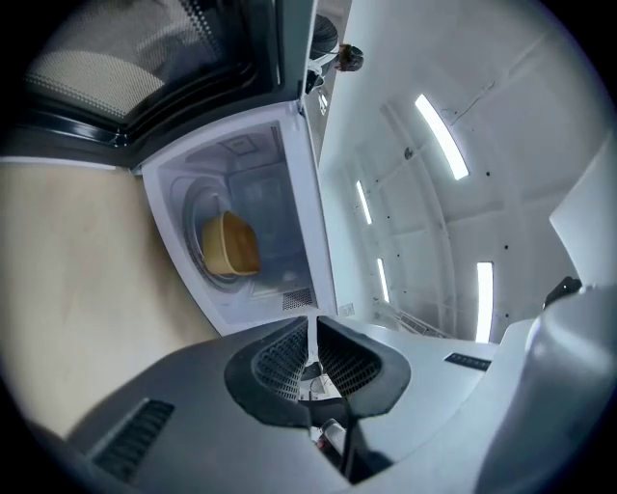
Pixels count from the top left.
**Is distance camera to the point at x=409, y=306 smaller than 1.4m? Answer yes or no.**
no

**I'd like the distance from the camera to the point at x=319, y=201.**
~0.17m

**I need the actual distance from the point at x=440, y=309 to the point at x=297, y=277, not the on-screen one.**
~3.61m

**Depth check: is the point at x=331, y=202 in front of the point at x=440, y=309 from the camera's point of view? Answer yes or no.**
no

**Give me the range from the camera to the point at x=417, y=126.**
~1.80m

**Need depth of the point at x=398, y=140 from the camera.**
~2.33m

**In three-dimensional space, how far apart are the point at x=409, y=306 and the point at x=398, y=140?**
~4.03m

